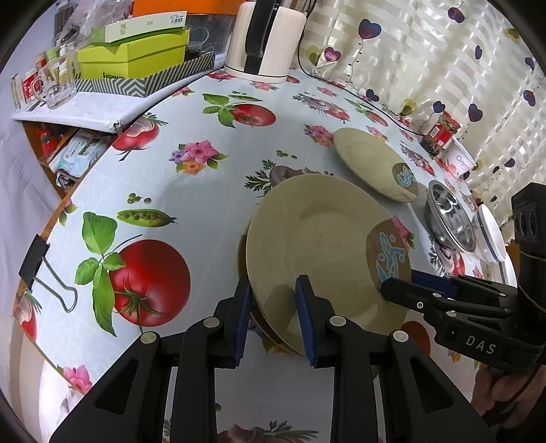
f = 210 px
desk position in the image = (170,191)
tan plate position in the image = (307,245)
